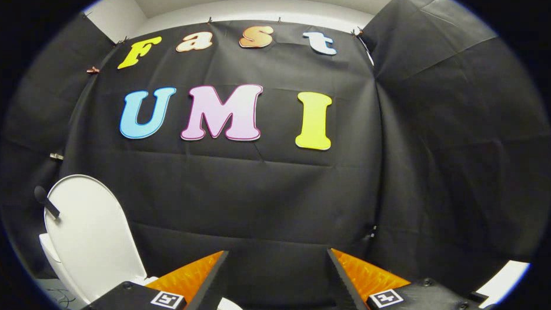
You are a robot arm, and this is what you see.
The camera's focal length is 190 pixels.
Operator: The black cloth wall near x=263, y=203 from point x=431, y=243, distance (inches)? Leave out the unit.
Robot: 28.2
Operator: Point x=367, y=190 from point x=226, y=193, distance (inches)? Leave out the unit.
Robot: 24.2
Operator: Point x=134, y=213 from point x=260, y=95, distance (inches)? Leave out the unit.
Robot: 34.3
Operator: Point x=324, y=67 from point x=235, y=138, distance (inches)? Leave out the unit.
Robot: 26.7
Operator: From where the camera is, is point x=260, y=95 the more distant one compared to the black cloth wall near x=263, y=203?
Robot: Yep
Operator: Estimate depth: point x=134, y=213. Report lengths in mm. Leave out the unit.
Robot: 683
